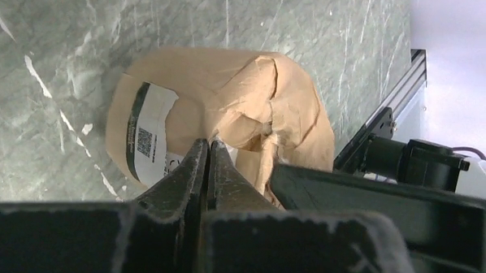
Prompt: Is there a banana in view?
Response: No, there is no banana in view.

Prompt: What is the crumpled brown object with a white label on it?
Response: It looks like a wrapped package.

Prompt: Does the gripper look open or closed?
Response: Mostly closed

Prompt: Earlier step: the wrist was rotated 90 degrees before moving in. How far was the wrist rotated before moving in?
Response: 90 degrees

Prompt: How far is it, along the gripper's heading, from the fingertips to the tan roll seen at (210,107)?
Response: 6 mm

